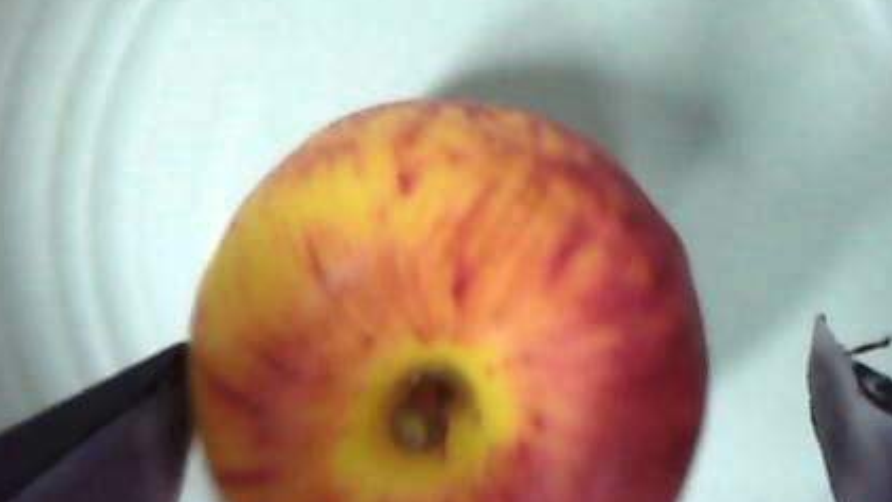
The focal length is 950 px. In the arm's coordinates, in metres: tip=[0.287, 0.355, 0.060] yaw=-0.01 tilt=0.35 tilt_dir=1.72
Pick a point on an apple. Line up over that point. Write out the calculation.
Apple: at (450, 356)
Spot straight below the gripper: (511, 370)
Offset right in the image ≈ -0.005 m
Offset up in the image ≈ 0.008 m
Image right, in the arm's axes = (cos(yaw), sin(yaw)) = (cos(-0.01), sin(-0.01)) = (1.000, -0.010)
Image up, in the arm's axes = (-sin(yaw), cos(yaw)) = (0.010, 1.000)
Move = offset right × image right + offset up × image up = -0.005 × (1.000, -0.010) + 0.008 × (0.010, 1.000) = (-0.005, 0.008) m
New position = tip + move = (0.287, 0.355) + (-0.005, 0.008) = (0.282, 0.363) m
Length of the move = √((-0.005)² + 0.008²) = 0.009 m
Lined up before the move (within 0.02 m)? 0.009 < 0.02, so yes
